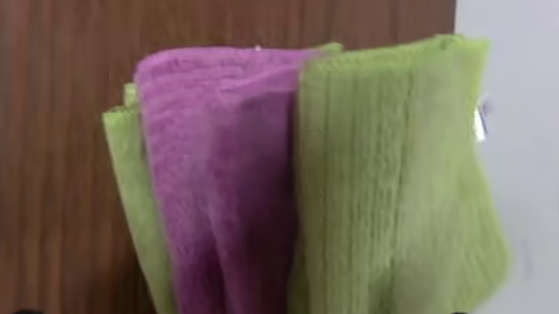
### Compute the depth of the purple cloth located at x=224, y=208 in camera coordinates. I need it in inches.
Roughly 6.2 in.

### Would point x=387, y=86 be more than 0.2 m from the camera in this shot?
no

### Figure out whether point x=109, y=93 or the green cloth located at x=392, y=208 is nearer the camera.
It looks like the green cloth located at x=392, y=208 is nearer.

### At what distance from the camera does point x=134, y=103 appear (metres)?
0.173 m.

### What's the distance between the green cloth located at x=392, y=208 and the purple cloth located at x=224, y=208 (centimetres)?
Around 6.1 cm, point to point.

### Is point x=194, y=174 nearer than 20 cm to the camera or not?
yes

